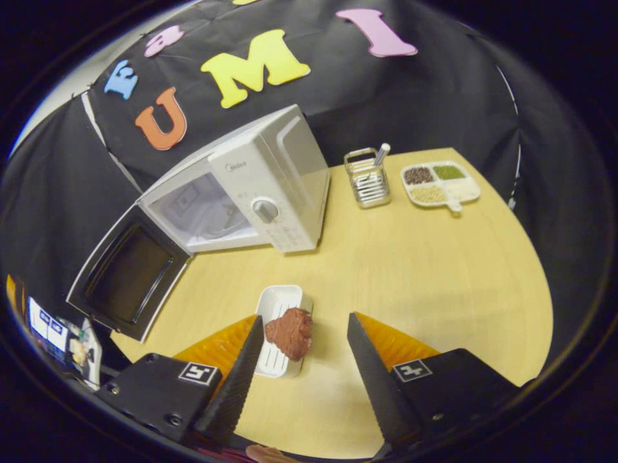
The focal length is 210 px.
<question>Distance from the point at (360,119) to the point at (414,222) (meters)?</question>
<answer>0.427 m</answer>
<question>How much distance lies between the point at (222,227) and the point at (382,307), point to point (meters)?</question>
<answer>0.426 m</answer>
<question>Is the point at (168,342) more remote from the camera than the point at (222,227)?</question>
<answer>no</answer>
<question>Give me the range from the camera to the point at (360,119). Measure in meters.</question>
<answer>0.542 m</answer>
